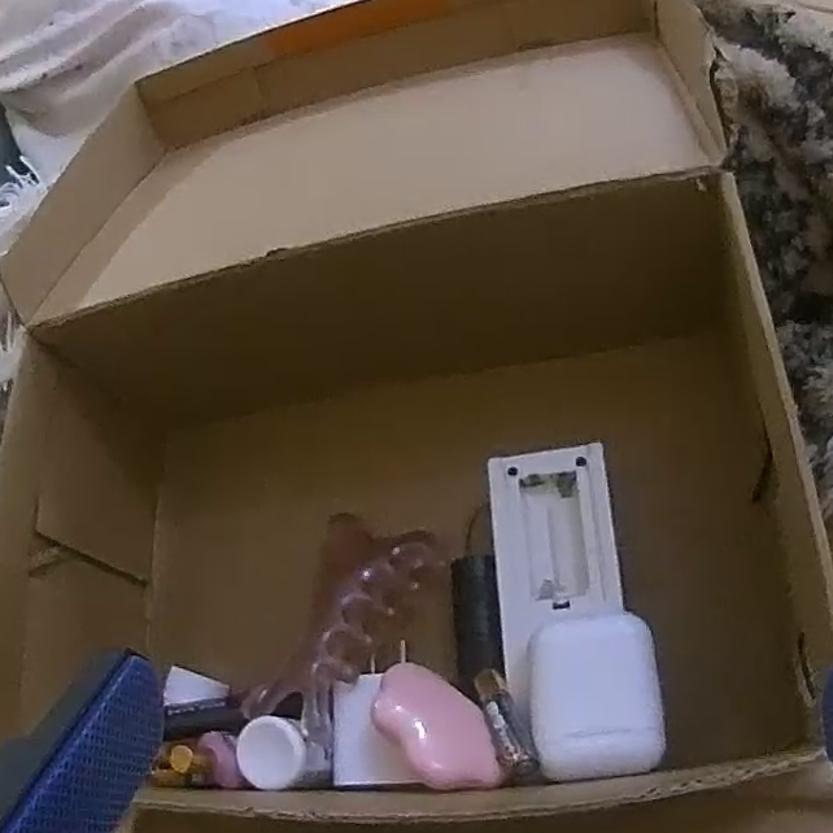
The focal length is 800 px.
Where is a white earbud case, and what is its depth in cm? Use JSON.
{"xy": [593, 693], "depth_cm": 24.0}
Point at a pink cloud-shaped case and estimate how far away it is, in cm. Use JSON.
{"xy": [428, 722], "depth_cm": 24.6}
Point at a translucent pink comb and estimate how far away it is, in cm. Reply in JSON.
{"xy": [363, 602], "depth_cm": 30.6}
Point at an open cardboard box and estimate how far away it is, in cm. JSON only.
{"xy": [91, 466], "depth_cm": 31.6}
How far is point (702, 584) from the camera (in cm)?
28.5
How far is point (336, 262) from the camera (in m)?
0.271
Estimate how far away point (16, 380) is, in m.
0.277
